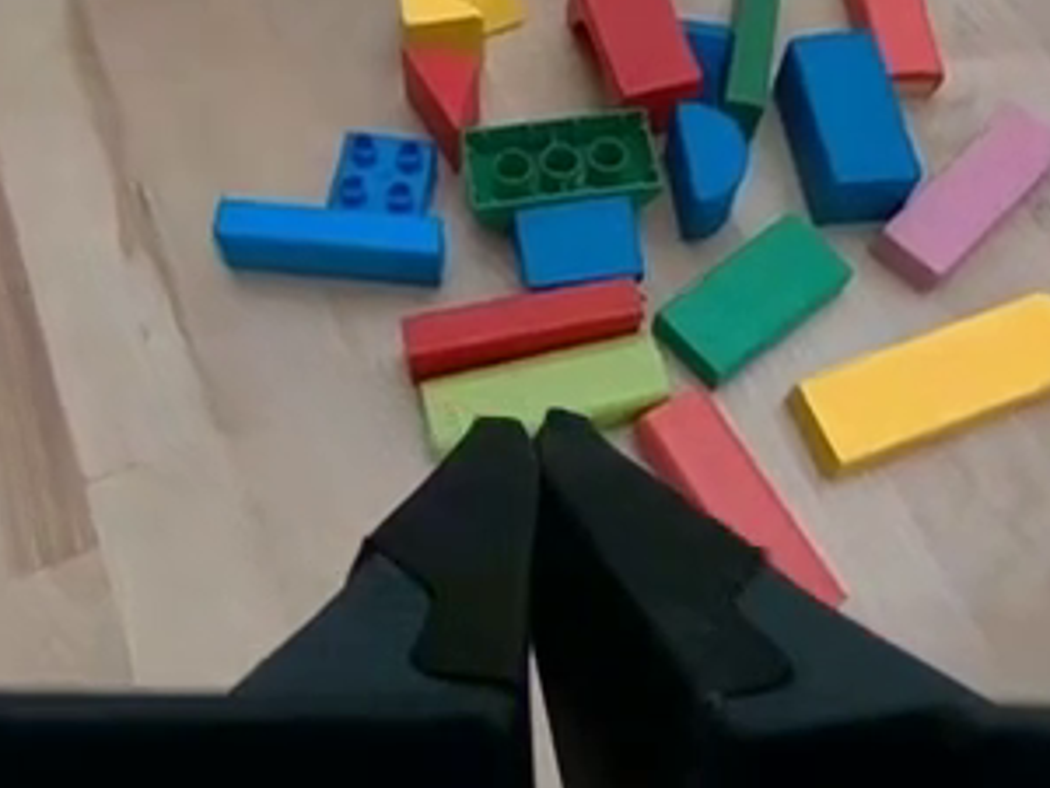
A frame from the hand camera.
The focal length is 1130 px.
If the yellow bar at pixel (1002, 358) and the green block at pixel (785, 271) were swept leftward together in the camera's view, which of the green block at pixel (785, 271) or the yellow bar at pixel (1002, 358) would be at the back, liable to be bumped from behind?
Answer: The yellow bar
If someone looks at this photo as it is, which side, right or left, should they search for the stray blue block at pixel (855, 152)?
Answer: Right
Nudge the green block at pixel (785, 271) a little rightward in the picture: are the yellow bar at pixel (1002, 358) and the green block at pixel (785, 271) then closer together or further apart?
Answer: Closer together
Should a rope on the pink bar at pixel (964, 201) be pulled leftwards to centre it in the frame?
Answer: Yes
If you were aiming the camera, would you swing it left or right to put the stray blue block at pixel (855, 152) dead centre?
Answer: Right
Picture a shutter sliding down over the image from the top. Which gets covered first: the yellow bar at pixel (1002, 358) or the stray blue block at pixel (855, 152)?
Answer: The stray blue block
